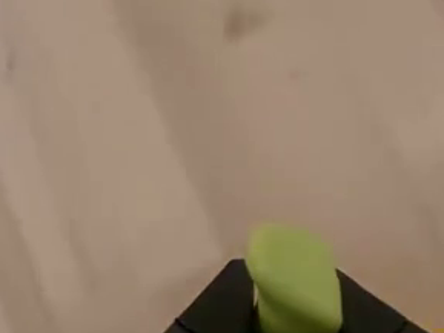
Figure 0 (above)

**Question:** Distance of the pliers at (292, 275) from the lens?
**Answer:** 3.1 inches

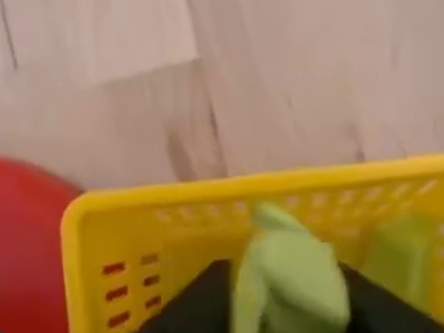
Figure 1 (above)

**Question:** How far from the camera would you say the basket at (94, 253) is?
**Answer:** 4.5 inches

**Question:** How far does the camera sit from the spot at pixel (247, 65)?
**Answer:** 6.9 inches

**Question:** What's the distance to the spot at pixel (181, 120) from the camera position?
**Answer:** 6.9 inches

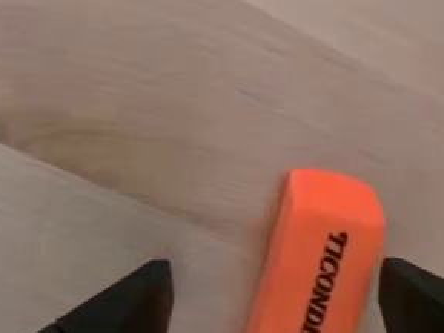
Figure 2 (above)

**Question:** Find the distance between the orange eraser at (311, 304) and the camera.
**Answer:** 4.0 inches

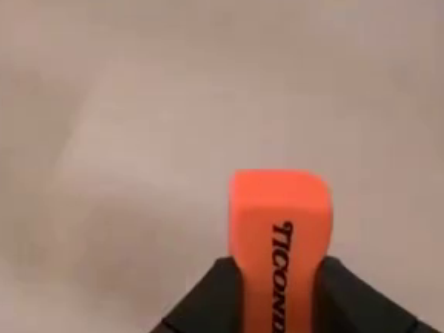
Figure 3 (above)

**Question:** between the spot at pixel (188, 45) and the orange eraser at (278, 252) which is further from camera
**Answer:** The spot at pixel (188, 45)

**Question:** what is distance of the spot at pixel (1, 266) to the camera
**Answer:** 7.8 inches

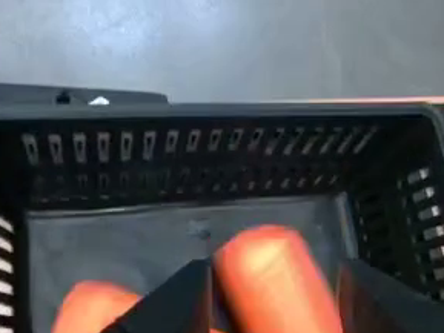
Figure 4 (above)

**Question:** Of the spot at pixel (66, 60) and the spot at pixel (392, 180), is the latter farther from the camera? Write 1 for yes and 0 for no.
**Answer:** 0

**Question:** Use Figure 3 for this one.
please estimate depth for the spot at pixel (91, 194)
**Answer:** 8.0 inches

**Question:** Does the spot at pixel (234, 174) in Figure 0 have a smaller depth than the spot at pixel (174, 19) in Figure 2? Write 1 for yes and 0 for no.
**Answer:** 0

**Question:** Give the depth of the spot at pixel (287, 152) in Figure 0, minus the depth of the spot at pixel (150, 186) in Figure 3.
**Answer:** 1.4 inches

